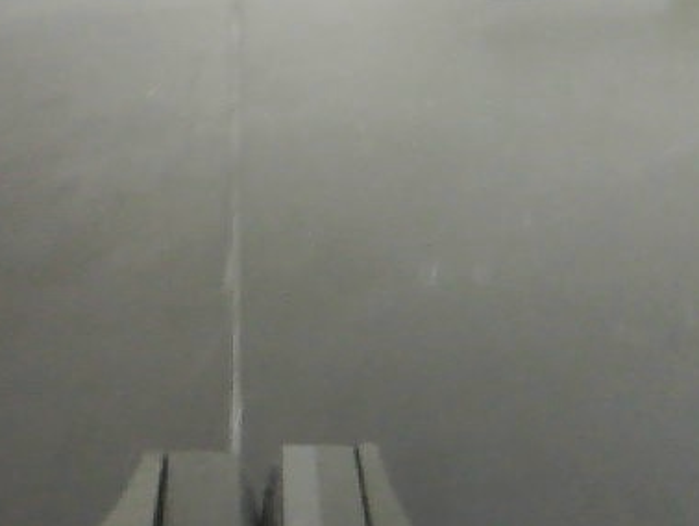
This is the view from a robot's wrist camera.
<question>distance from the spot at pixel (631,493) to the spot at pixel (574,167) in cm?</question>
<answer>About 20.1 centimetres.</answer>
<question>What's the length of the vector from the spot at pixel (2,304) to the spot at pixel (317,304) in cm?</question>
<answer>About 13.0 centimetres.</answer>
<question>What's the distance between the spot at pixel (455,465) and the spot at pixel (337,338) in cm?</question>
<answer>About 7.4 centimetres.</answer>
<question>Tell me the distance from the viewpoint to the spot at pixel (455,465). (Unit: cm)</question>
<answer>About 30.0 centimetres.</answer>
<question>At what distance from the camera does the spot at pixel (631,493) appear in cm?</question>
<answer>About 29.2 centimetres.</answer>
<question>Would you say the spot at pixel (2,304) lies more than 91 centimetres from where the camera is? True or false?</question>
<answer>False.</answer>
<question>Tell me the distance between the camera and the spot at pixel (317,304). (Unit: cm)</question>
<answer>About 36.7 centimetres.</answer>
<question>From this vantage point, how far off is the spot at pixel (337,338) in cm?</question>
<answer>About 35.1 centimetres.</answer>
